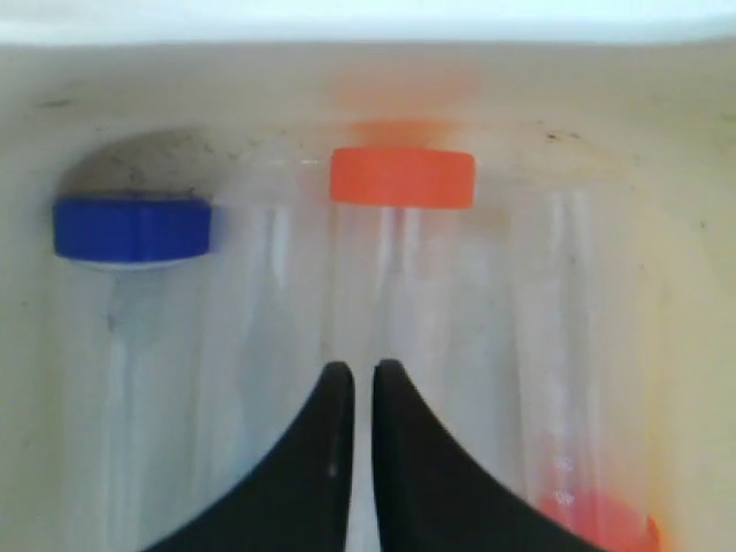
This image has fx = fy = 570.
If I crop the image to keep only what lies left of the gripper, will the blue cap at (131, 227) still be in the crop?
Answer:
yes
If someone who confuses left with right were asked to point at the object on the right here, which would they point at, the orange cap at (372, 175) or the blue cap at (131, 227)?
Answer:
the blue cap
